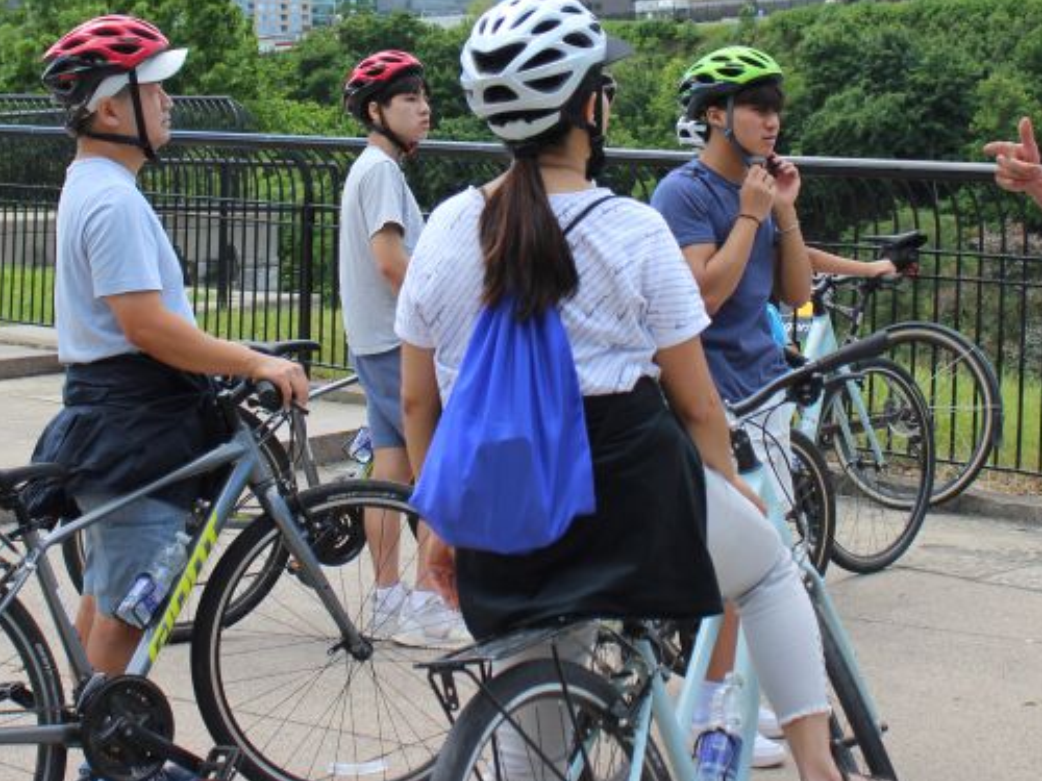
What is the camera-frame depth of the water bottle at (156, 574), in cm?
413.7
